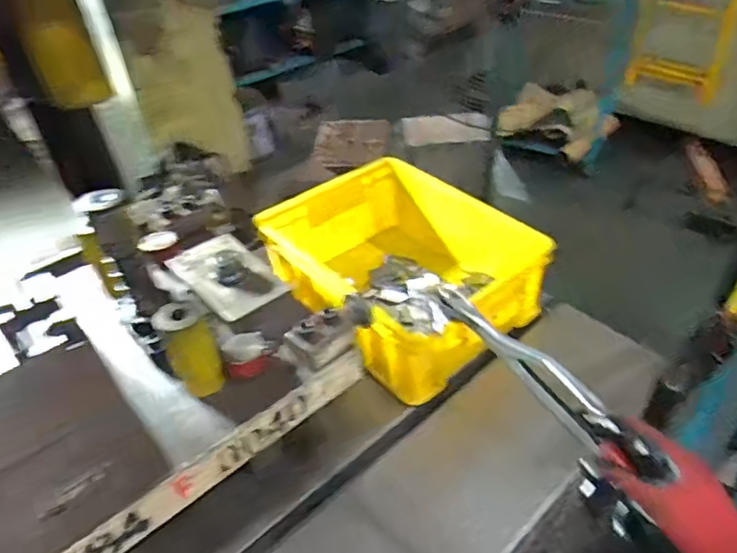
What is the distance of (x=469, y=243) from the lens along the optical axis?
84.6cm

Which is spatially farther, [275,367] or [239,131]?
[239,131]

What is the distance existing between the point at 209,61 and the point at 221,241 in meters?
0.390

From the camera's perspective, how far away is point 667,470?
0.387 m

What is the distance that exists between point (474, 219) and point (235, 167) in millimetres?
467

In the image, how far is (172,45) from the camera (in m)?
0.902

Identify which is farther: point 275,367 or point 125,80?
point 125,80

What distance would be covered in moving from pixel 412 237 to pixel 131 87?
508 mm

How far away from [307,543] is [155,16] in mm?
776

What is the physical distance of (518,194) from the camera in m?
2.378

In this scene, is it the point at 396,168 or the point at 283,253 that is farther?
the point at 396,168

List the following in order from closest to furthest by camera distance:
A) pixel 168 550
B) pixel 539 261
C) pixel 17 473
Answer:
pixel 17 473 < pixel 168 550 < pixel 539 261

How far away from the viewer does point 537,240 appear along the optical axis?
2.438ft

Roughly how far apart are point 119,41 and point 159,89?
0.083 m

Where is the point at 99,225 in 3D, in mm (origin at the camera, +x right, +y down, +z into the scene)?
(-250, -49, 554)

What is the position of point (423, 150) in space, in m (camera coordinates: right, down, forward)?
(0.222, -0.497, 2.215)

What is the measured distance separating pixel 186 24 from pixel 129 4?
0.083 metres

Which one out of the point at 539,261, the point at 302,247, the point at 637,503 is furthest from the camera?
the point at 302,247

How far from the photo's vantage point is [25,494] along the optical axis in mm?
502

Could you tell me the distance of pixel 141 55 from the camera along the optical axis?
34.89 inches

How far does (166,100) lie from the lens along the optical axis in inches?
36.40

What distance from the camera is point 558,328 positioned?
2.569ft

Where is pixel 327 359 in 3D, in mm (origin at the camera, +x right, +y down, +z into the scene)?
(-40, 85, 588)
